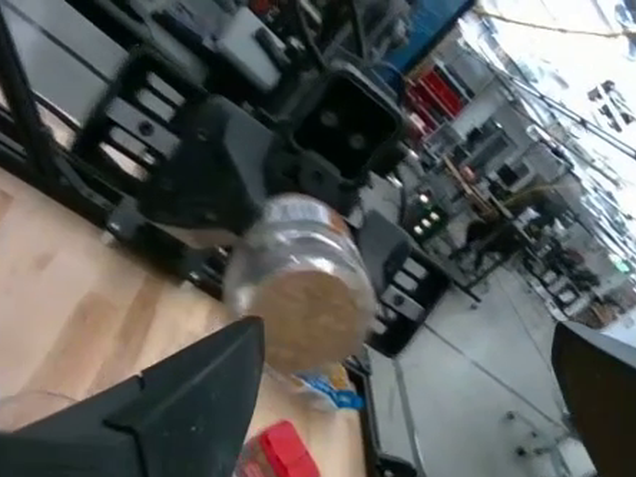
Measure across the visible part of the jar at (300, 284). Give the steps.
Actual size ~ 4.8 cm
Edge pixels: (255, 220), (350, 354)
Size in pixels = sqrt((350 - 255)**2 + (354 - 220)**2) = 164 px
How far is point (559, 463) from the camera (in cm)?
358.7
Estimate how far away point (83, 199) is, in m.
0.532
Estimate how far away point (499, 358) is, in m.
4.539
